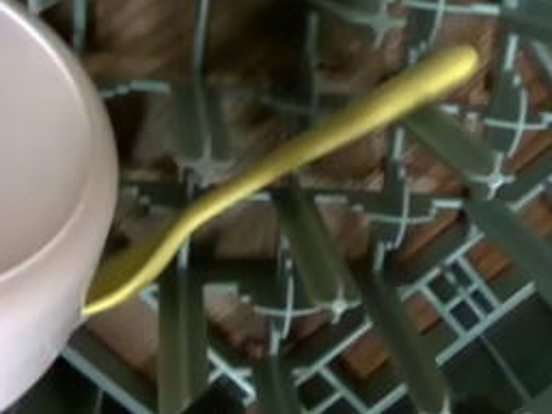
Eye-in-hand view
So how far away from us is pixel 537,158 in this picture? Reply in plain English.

It's roughly 268 millimeters from the lens.

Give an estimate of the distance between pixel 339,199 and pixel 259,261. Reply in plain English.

41 millimeters

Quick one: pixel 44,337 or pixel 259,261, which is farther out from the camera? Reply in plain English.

The more distant is pixel 259,261.

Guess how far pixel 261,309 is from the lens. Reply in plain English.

Depth: 253 millimeters.

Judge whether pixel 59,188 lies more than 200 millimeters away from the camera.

Nope.

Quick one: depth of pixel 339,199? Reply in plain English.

Its depth is about 257 millimeters.

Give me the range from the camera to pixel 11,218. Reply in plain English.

About 145 millimeters from the camera.

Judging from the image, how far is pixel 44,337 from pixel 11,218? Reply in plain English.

Looks like 27 millimeters.

